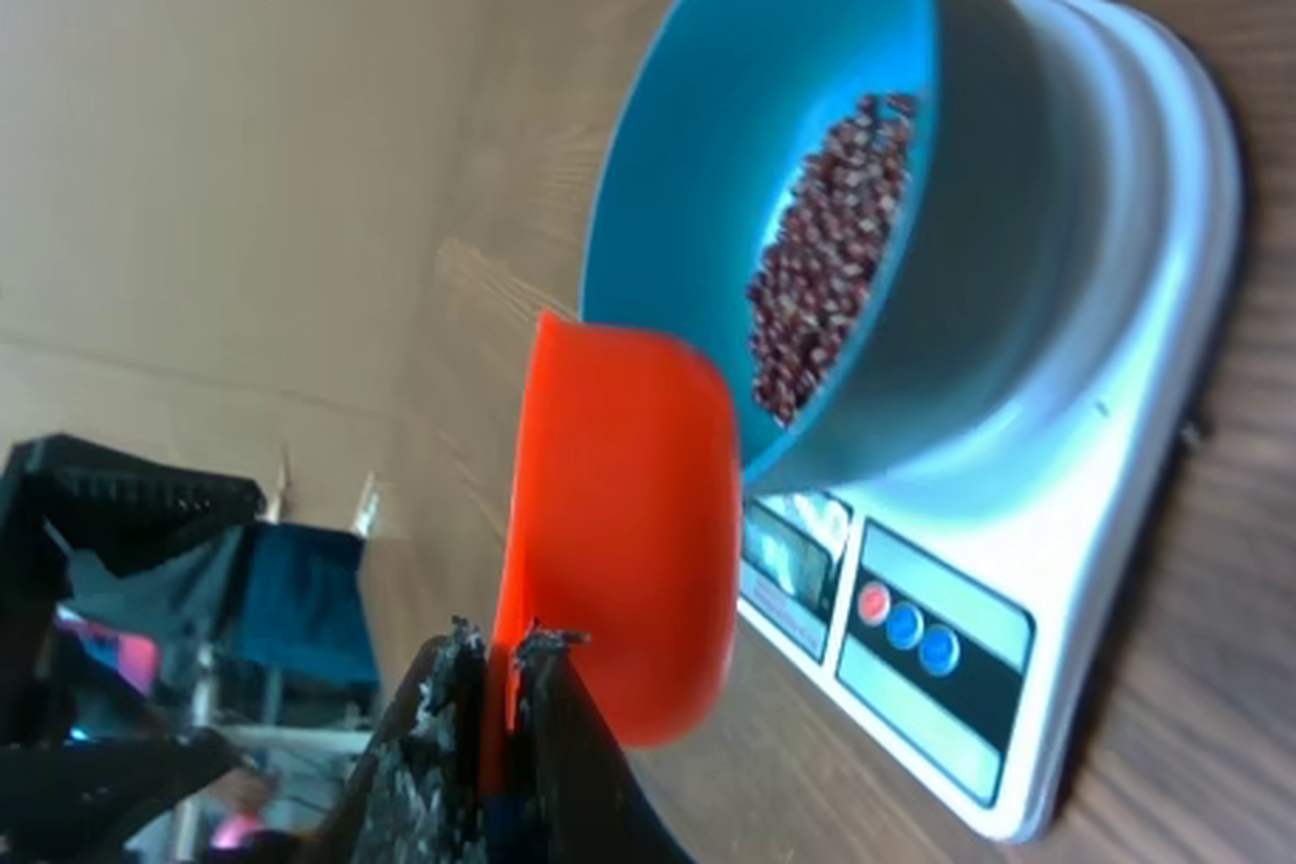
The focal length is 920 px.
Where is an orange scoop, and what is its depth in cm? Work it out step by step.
Location: (622, 540)
Opposite edges: (511, 520), (738, 547)
Size in the image = √((738 - 511)² + (547 - 520)²) = 229 px
Real size ≈ 3.1 cm
Depth = focal length × real size / size in the image = 920 × 3.1 / 229 = 12.5 cm
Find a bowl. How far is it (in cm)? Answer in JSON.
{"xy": [828, 12], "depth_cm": 27.7}
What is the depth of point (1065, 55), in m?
0.218
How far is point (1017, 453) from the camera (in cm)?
23.4
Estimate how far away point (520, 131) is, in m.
0.831
